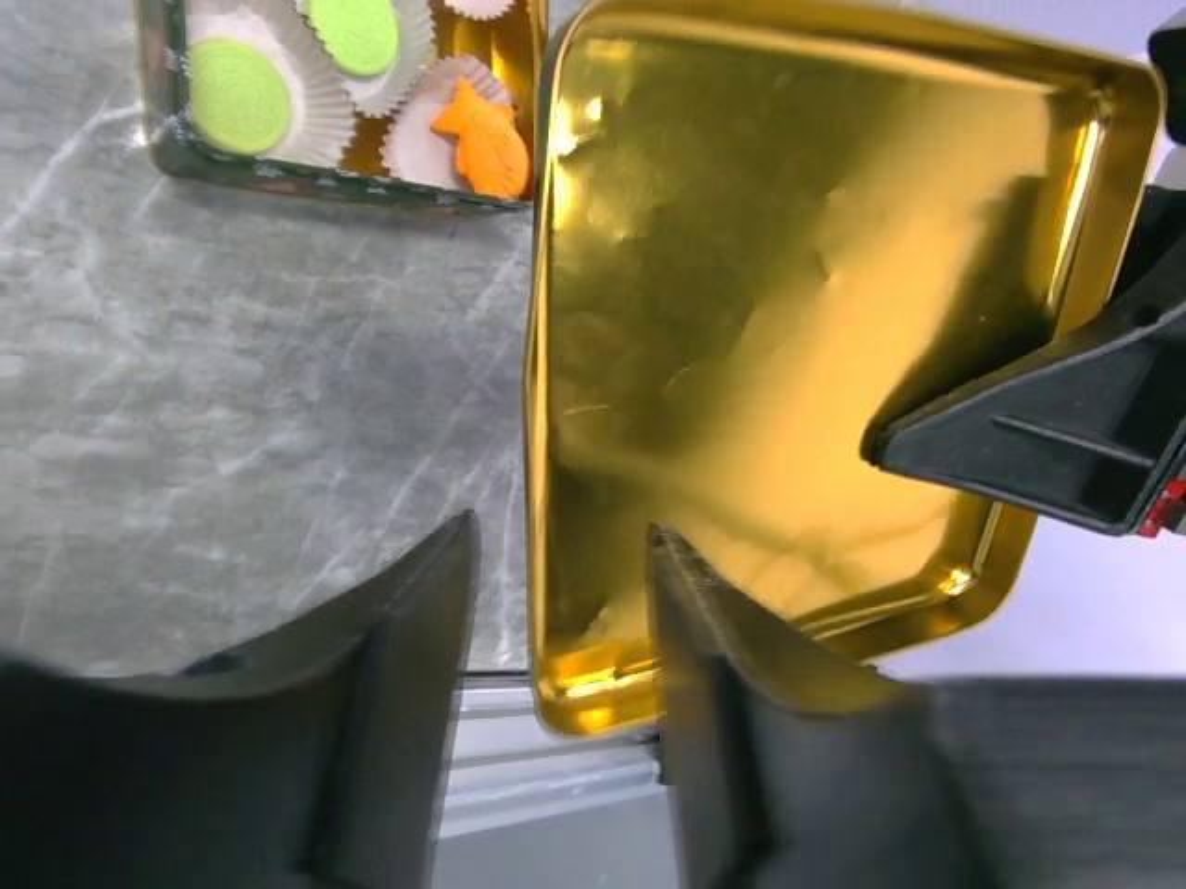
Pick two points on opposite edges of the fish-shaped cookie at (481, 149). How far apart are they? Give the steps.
Actual size: about 4.3 cm
Edges: (465, 176), (510, 106)
Size in pixels = sqrt((510 - 465)^2 + (176 - 106)^2) = 83 px
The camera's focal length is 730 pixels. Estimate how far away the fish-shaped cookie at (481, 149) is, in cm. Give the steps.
Depth = focal length * actual size / size in pixels = 730 * 4.3 / 83 = 37.8 cm
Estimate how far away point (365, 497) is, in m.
0.371
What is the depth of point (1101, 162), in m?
0.200
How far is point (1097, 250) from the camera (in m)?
0.208
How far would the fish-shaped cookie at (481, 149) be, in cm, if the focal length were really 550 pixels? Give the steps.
Depth = focal length * actual size / size in pixels = 550 * 4.3 / 83 = 28.5 cm
